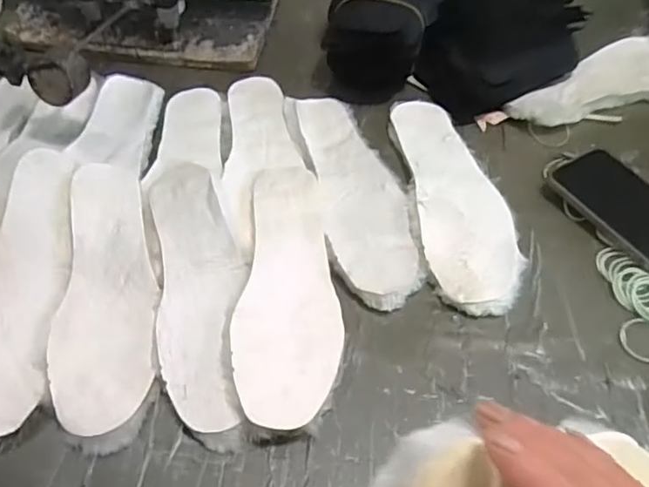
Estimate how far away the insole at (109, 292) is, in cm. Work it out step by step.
Edges: (111, 164), (96, 455)
Actual size ~ 25.4 cm
Size in the image = sqrt((111 - 96)**2 + (455 - 164)**2) = 291 px
Focal length ~ 570 px
Distance = focal length * actual size / size in the image = 570 * 25.4 / 291 = 49.8 cm
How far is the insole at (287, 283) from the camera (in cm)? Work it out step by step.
Edges: (287, 167), (287, 430)
Actual size ~ 23.3 cm
Size in the image = 430 - 167 = 263 px
Distance = focal length * actual size / size in the image = 570 * 23.3 / 263 = 50.5 cm
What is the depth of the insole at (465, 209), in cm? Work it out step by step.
Edges: (427, 102), (492, 315)
Actual size ~ 22.1 cm
Size in the image = sqrt((492 - 427)**2 + (315 - 102)**2) = 223 px
Distance = focal length * actual size / size in the image = 570 * 22.1 / 223 = 56.5 cm
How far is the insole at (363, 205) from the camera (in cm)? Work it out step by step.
Edges: (327, 98), (394, 310)
Actual size ~ 22.4 cm
Size in the image = sqrt((394 - 327)**2 + (310 - 98)**2) = 222 px
Distance = focal length * actual size / size in the image = 570 * 22.4 / 222 = 57.5 cm
